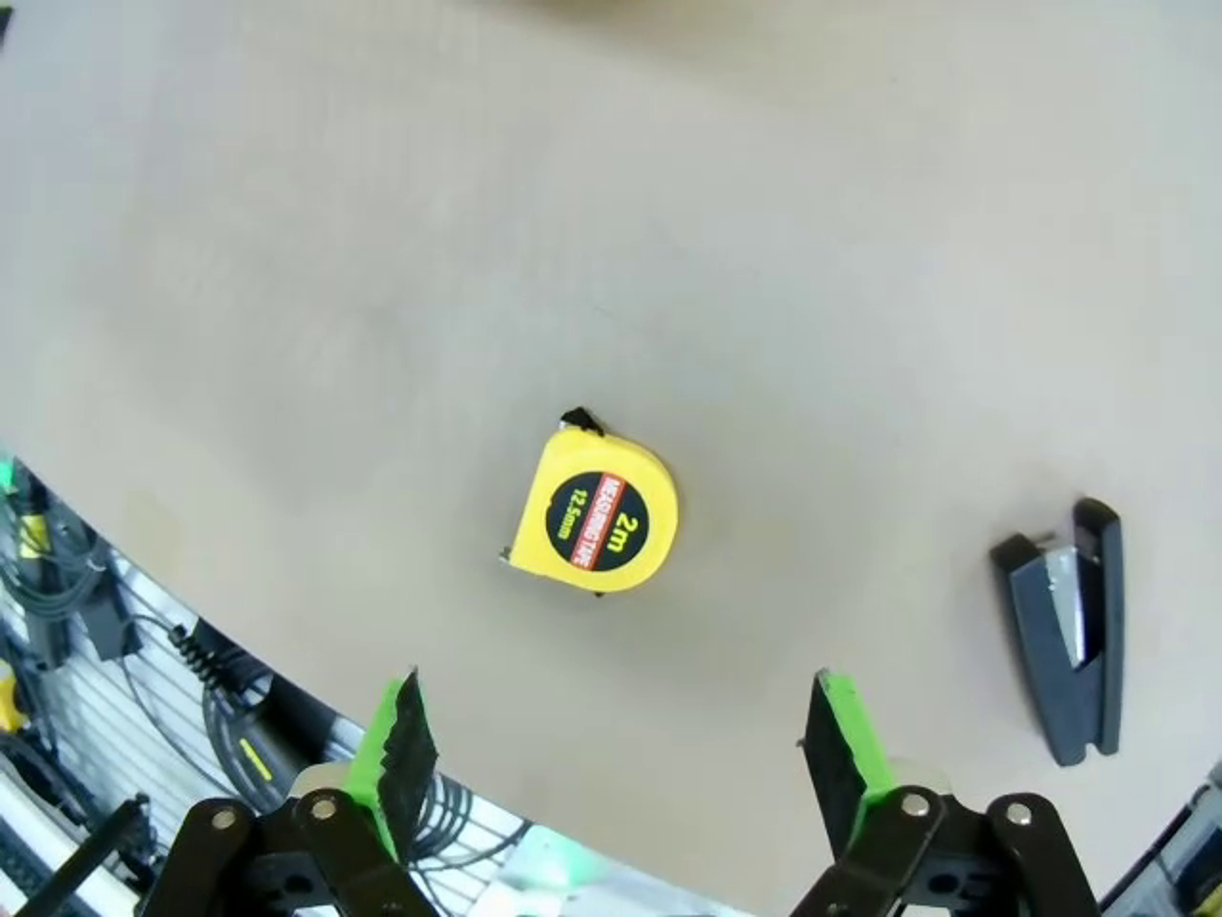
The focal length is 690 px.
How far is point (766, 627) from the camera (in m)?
0.281
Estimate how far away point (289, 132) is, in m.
0.263
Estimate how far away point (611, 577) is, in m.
0.262
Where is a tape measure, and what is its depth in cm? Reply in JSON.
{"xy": [594, 518], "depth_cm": 25.7}
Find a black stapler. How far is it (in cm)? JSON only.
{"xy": [1070, 623], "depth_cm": 23.9}
